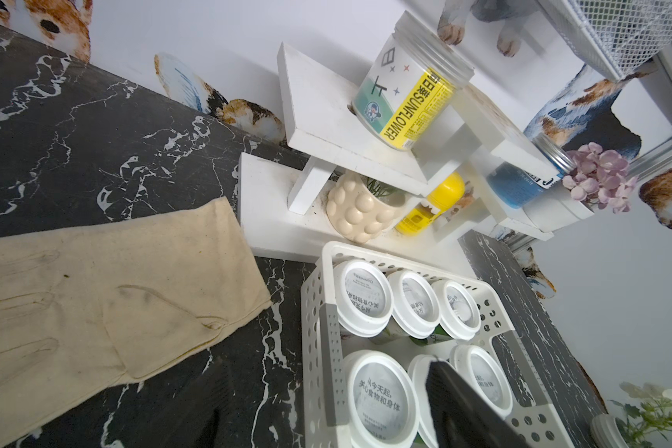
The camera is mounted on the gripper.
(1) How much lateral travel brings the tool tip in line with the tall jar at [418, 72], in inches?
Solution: right: 2.9 in
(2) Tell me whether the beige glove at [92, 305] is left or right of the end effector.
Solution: left
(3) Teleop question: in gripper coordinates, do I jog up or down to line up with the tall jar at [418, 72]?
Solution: up
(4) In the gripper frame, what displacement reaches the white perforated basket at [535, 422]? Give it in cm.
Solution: right: 25.5 cm / down: 26.3 cm / forward: 12.6 cm
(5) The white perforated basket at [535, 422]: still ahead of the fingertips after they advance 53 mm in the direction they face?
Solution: yes
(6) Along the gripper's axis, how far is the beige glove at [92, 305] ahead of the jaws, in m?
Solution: 0.084 m
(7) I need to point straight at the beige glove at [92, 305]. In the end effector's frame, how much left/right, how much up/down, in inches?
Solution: left: 6.9 in / down: 1.8 in
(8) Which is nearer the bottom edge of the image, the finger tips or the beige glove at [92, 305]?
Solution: the finger tips
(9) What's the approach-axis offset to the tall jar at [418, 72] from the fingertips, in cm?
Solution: 19.3 cm
